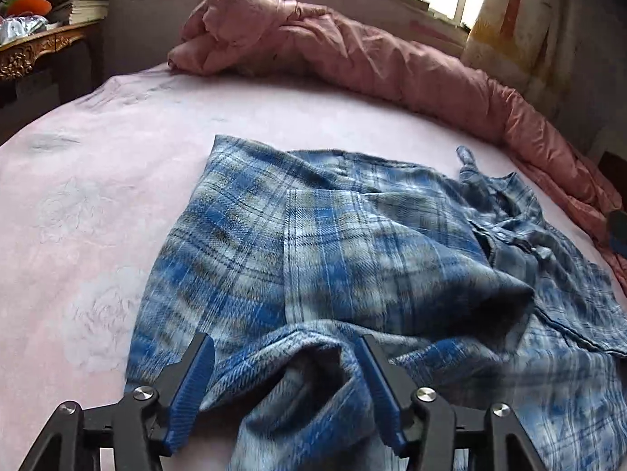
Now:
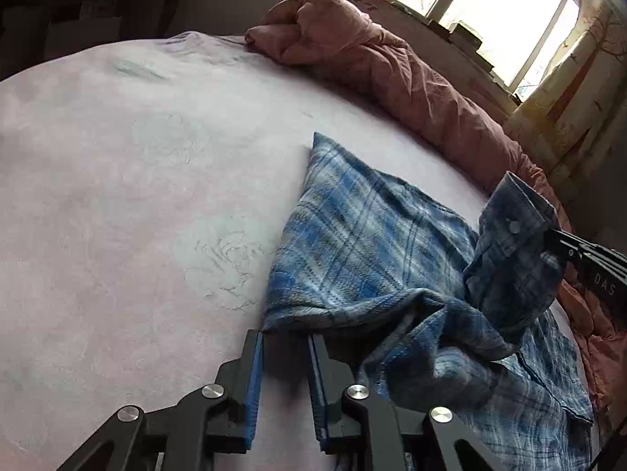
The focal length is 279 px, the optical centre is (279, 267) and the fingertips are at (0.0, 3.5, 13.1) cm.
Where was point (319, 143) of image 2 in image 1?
[215, 147]
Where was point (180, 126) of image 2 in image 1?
[75, 190]
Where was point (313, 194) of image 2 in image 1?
[185, 216]
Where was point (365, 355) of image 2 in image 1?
[248, 411]
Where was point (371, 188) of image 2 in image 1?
[284, 175]
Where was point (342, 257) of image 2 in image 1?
[226, 284]
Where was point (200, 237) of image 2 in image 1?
[79, 305]
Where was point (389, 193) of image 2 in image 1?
[311, 173]
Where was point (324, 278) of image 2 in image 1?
[200, 320]
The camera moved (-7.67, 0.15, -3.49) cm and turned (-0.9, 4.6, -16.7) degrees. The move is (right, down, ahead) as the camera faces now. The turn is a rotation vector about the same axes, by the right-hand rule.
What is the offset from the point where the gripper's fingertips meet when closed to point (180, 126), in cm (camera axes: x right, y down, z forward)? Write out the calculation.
In image 1: (75, 190)
Lens distortion: too large to triangulate
Depth ≈ 20.4 cm
Right of the camera ≈ -8.4 cm
Down from the camera ≈ -12.0 cm
From the fingertips = (right, down, depth) − fingertips = (-8.4, -12.0, 20.4) − (0.0, 3.5, 13.1) = (-8.4, -15.5, 7.3) cm
Between the fingers? no
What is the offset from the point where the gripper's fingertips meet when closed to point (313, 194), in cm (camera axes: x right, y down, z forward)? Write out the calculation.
In image 1: (185, 216)
Lens distortion: small
Corrected for the turn = (185, 216) rotated by (0.9, -4.6, 16.7) degrees = (179, 181)
Shift in x = 179 − 313 = -134 px
Pixels from centre = 179 − 279 = -100 px
Depth = (focal length × move right − pixels from centre × move ahead) ÷ shift = (279 × (-7.67) − (-100) × (-3.49)) ÷ (-134) = (-2139.93 − 349) ÷ (-134) = -2488.93 ÷ (-134) = 18.6 cm
Right of the camera = (x − centre x) × depth ÷ focal length = (313 − 279) × 18.6 ÷ 279 = 2.3 cm
Down from the camera = (y − centre y) × depth ÷ focal length = (194 − 267) × 18.6 ÷ 279 = -4.9 cm
From the fingertips = (right, down, depth) − fingertips = (2.3, -4.9, 18.6) − (0.0, 3.5, 13.1) = (2.3, -8.4, 5.5) cm
Between the fingers? no
